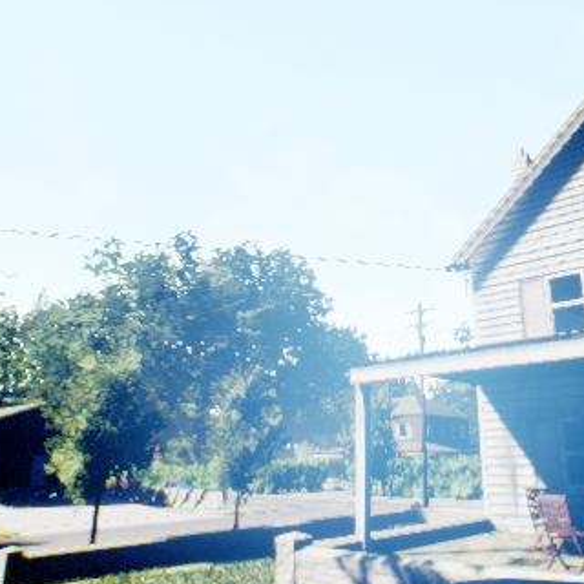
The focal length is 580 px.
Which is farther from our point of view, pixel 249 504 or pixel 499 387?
pixel 249 504

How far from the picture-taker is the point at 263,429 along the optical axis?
82.9 ft

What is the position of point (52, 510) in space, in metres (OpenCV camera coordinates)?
(-14.24, 13.35, 38.72)

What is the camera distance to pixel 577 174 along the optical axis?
13.9 metres

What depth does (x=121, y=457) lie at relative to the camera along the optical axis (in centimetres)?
2161

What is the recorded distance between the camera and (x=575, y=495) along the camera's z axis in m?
12.4

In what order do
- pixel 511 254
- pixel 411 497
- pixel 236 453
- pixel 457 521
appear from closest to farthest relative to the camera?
pixel 457 521 < pixel 511 254 < pixel 236 453 < pixel 411 497

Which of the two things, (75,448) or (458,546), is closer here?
(458,546)

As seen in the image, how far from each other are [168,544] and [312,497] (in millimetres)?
34299

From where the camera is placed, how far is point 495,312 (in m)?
14.8

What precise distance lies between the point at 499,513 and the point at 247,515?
25.4 metres

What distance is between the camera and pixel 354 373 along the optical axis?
11.3 m

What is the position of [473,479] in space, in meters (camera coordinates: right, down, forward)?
(14.39, 14.62, 44.15)

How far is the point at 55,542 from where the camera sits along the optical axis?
26268mm

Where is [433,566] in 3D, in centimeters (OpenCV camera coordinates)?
(194, 368, 767)

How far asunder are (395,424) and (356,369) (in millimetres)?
57022

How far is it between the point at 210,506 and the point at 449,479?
735 inches

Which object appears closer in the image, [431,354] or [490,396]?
[431,354]

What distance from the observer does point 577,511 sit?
12297mm

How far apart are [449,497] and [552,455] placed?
1454 inches

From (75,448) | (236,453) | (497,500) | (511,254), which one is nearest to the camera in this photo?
(497,500)

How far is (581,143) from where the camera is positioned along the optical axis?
1394 cm

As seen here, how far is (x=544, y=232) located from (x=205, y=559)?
15529 millimetres
